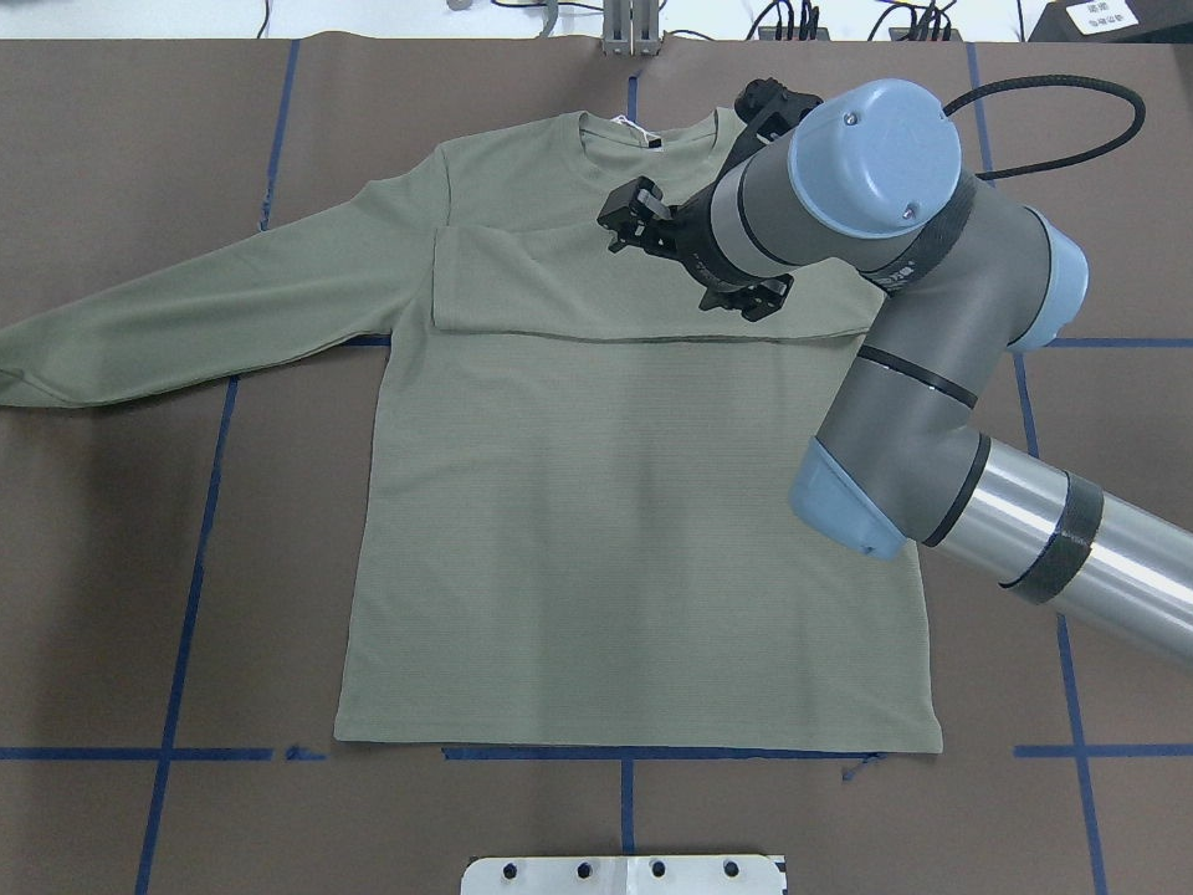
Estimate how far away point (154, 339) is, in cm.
89.2
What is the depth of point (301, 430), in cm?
86.0
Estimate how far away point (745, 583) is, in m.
0.810
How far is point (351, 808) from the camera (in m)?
0.737
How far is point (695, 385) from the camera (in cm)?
86.7
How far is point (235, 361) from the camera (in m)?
0.881
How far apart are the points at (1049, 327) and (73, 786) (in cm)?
83.8
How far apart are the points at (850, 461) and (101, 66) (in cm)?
103.2
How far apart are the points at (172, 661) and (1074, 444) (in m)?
0.877
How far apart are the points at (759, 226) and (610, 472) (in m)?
0.376
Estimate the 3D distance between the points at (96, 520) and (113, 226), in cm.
33.3
